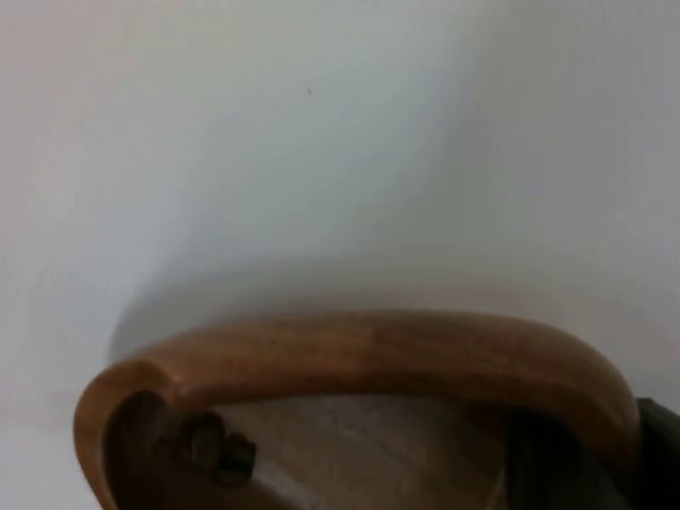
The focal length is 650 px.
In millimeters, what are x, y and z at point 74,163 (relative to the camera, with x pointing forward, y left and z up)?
(123, 50, 21)

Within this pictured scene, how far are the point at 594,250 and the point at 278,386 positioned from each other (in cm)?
6.7

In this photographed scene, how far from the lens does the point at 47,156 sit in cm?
12.3

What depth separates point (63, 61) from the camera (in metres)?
0.120

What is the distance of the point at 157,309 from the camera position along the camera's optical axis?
128 millimetres

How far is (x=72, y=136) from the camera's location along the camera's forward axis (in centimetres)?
12.2

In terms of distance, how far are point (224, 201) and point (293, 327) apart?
2.8cm

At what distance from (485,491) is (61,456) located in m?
0.086

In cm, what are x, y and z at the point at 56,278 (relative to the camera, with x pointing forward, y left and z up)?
(12.7, 5.5, -0.1)

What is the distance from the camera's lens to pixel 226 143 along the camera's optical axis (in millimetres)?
123

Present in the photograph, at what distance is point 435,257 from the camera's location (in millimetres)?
127

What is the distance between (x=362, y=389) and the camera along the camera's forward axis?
0.114 meters

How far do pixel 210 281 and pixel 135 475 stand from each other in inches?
1.60

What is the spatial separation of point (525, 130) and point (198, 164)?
6.2 cm

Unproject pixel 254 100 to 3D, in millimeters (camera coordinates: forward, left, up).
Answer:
(122, 16, 32)

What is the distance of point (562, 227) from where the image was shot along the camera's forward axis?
0.127m

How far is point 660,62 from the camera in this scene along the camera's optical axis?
122mm

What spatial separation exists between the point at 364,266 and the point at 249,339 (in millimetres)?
27
